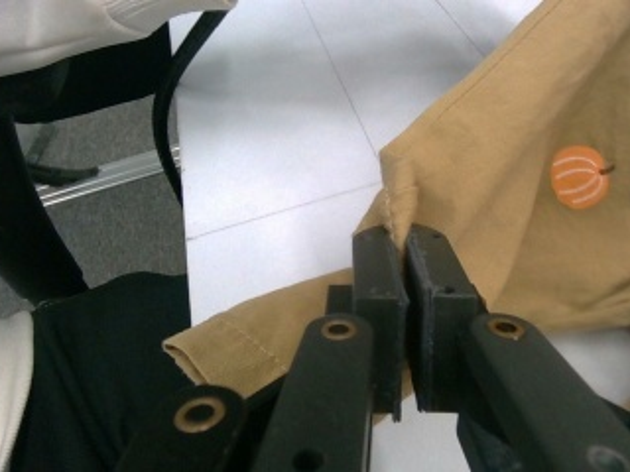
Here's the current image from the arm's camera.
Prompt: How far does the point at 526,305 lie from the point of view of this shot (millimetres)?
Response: about 165 millimetres

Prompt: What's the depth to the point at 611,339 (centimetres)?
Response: about 15.9 centimetres

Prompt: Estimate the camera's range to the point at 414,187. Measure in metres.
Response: about 0.111 metres

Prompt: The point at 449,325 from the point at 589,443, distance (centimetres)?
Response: about 3.1 centimetres

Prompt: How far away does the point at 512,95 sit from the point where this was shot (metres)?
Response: about 0.130 metres

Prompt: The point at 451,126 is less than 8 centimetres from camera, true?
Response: nope

